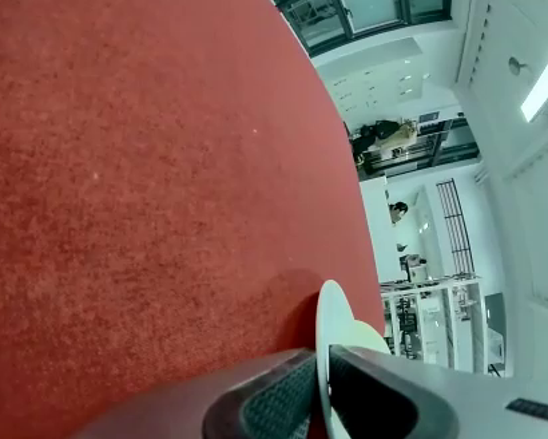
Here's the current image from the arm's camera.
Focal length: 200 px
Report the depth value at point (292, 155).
6.2 in
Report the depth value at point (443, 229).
152.5 in
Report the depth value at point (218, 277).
2.9 in
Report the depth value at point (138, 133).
2.4 in
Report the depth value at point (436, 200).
160.4 in
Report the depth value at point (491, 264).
120.7 in
